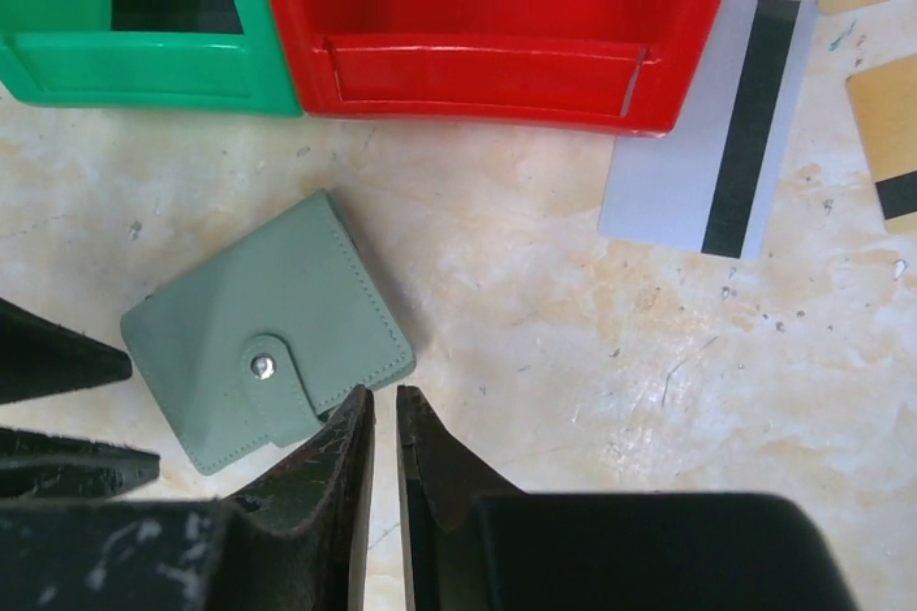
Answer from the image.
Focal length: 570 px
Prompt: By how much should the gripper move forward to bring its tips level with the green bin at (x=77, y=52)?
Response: Around 0.119 meters forward.

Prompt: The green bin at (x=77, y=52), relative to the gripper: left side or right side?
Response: My answer: left.

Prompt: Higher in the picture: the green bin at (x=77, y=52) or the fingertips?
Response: The green bin at (x=77, y=52) is higher in the picture.

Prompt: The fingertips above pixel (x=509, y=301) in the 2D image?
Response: No.

